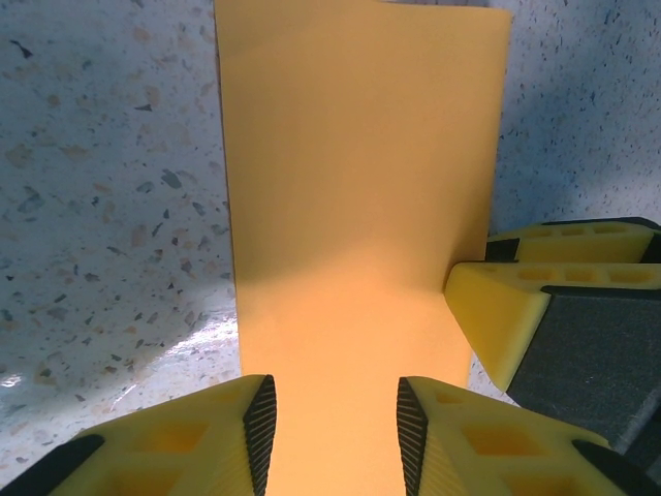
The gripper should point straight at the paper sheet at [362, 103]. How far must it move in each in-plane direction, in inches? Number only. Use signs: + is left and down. -0.3, -2.3
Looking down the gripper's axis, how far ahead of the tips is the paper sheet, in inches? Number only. 2.1
